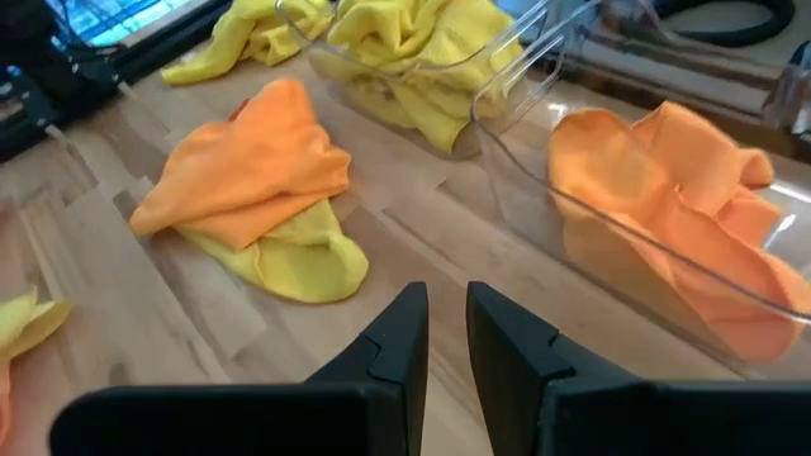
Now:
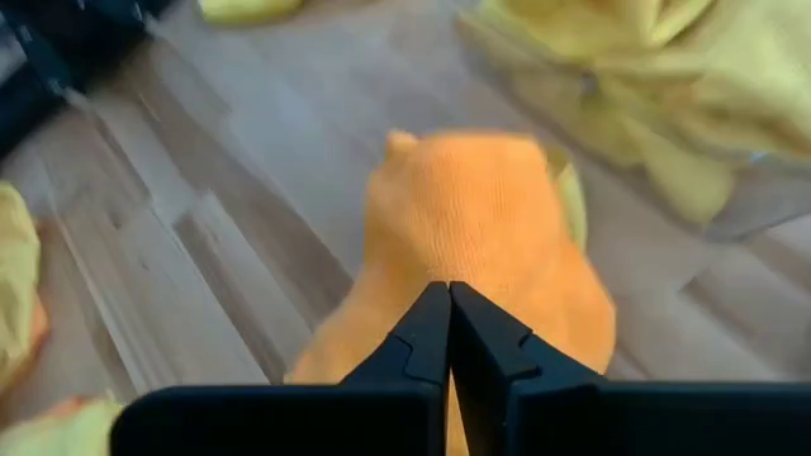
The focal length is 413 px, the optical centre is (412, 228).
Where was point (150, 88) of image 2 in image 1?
[114, 123]
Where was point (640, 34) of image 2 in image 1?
[393, 47]
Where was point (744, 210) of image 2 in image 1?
[475, 145]
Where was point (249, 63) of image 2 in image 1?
[189, 105]
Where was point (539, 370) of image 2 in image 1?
on the gripper
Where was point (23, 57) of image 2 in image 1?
[20, 108]
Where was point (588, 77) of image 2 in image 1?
[379, 78]
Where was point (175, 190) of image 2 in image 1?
[119, 178]
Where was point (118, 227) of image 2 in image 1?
[67, 205]
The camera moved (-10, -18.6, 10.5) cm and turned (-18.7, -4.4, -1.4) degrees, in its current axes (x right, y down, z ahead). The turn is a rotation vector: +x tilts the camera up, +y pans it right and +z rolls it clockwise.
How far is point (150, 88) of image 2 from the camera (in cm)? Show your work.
In image 1: (114, 123)
Lens distortion: small
With the camera's turn undone = (114, 123) rotated by (18.7, 4.4, 1.4) degrees = (124, -37)
Parallax in y = -37 - 88 = -125 px
Pixels from centre = -37 - 228 = -265 px
Depth = (focal length · move down - pixels from centre · move ahead) / parallax = (413 · (-18.6) - (-265) · 10.5) / (-125) = (-7681.8 - (-2782.5)) / (-125) = -4899.3 / (-125) = 39.2 cm
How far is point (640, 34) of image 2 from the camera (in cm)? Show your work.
In image 1: (393, 47)
Lens distortion: small
With the camera's turn undone = (393, 47) rotated by (18.7, 4.4, 1.4) degrees = (432, -149)
Parallax in x = 432 - 640 = -208 px
Pixels from centre = 432 - 412 = 20 px
Depth = (focal length · move right - pixels from centre · move ahead) / parallax = (413 · (-10) - 20 · 10.5) / (-208) = (-4130 - 210) / (-208) = -4340 / (-208) = 20.9 cm
